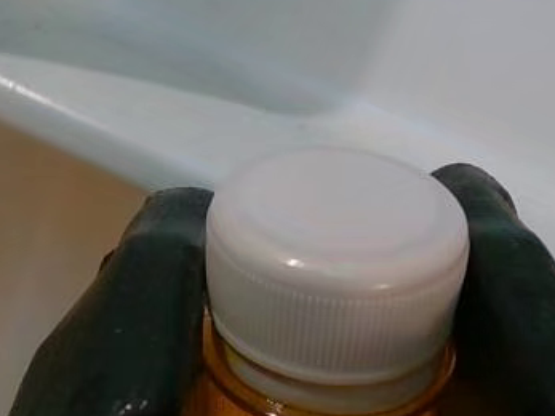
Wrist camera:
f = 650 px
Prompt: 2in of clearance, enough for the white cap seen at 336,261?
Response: Yep

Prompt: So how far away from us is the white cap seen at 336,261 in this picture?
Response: Around 6.4cm.

